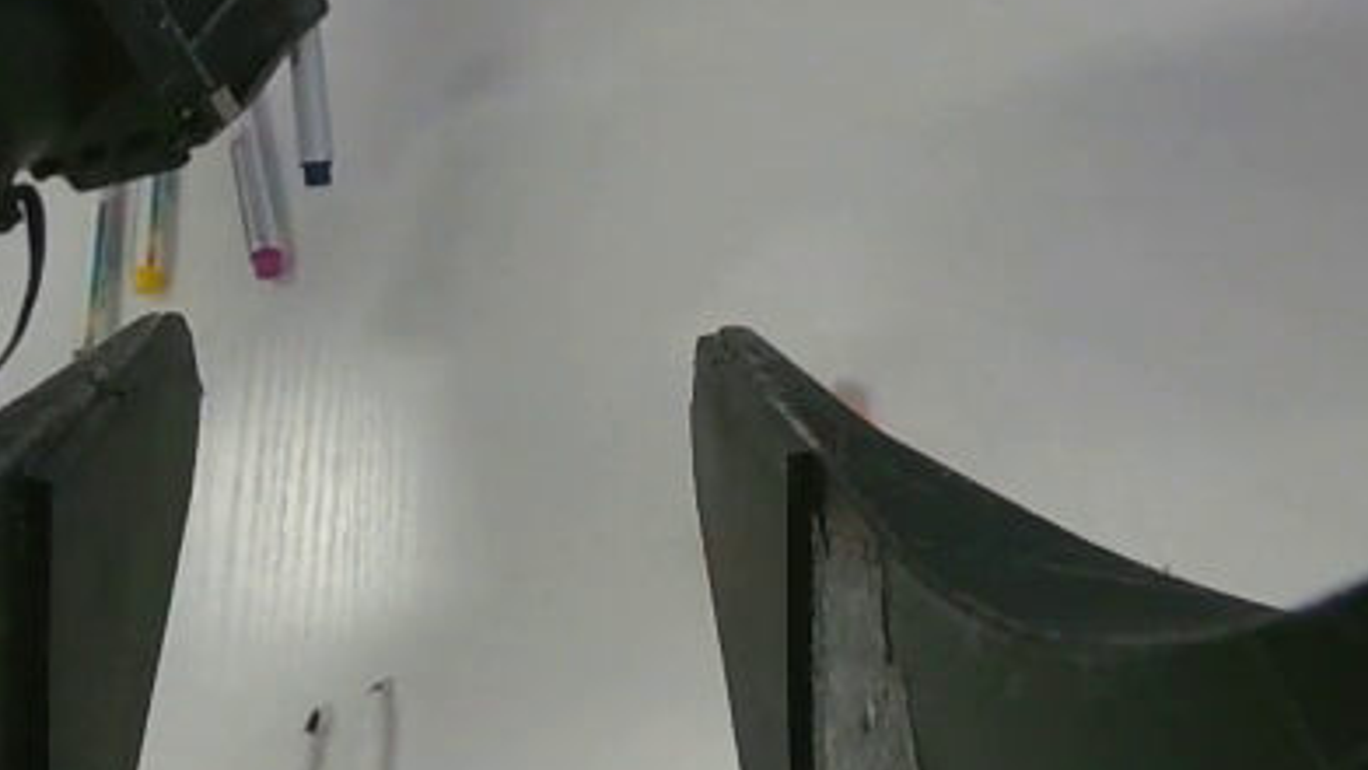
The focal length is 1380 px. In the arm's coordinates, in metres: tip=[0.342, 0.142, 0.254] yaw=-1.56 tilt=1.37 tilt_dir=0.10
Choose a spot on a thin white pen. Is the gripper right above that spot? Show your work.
Thin white pen: pixel (376, 747)
Spot straight below the gripper: (870, 647)
Offset right in the image: about -0.137 m
Offset up in the image: about -0.020 m
Image right, in the arm's axes = (cos(yaw), sin(yaw)) = (cos(-1.56), sin(-1.56)) = (0.011, -1.000)
Image up, in the arm's axes = (-sin(yaw), cos(yaw)) = (1.000, 0.011)
Move = offset right * image right + offset up * image up = -0.137 * (0.011, -1.000) + (-0.020) * (1.000, 0.011) = (-0.022, 0.137) m
Target = tip + move = (0.342, 0.142) + (-0.022, 0.137) = (0.320, 0.279) m
Distance to move = sqrt((-0.022)^2 + 0.137^2) = 0.139 m
Lined up (within 0.02 m)? 0.139 >= 0.02, so no
